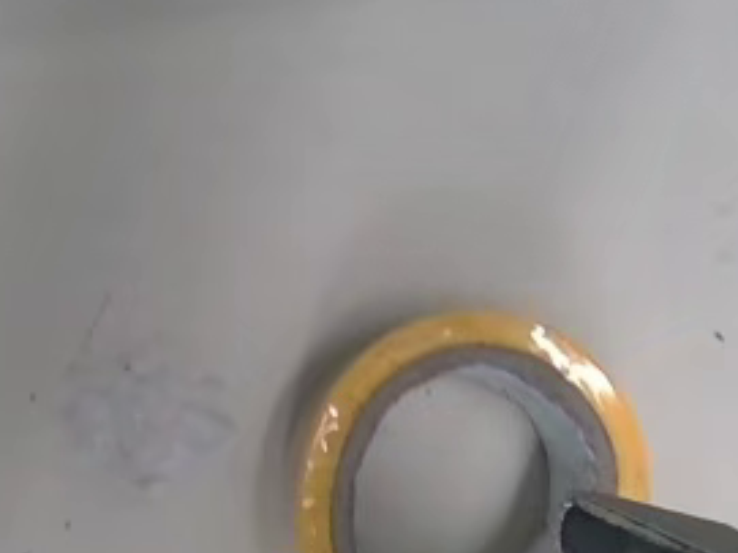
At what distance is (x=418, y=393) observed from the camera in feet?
0.50

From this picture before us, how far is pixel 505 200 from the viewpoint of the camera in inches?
6.12

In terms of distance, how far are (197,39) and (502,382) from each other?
0.209ft

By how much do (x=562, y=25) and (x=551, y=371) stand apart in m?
0.05

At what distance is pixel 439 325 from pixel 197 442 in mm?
37

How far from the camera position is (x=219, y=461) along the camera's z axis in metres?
0.15

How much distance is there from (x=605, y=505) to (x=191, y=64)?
0.09 m

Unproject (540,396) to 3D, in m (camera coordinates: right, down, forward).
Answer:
(0.023, 0.017, 0.150)

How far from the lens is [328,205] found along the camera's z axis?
0.501ft

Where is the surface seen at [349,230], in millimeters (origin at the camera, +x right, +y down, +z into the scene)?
(-3, -6, 153)

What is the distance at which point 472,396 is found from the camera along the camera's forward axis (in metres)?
0.15

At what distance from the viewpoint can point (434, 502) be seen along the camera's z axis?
0.492ft

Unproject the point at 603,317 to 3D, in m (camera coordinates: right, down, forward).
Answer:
(0.032, 0.006, 0.155)

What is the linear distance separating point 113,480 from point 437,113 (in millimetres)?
69

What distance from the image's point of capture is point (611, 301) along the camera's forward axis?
6.13 inches

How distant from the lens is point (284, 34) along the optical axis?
15.3 centimetres

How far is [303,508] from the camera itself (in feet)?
0.46

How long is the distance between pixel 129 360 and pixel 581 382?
6.2 centimetres
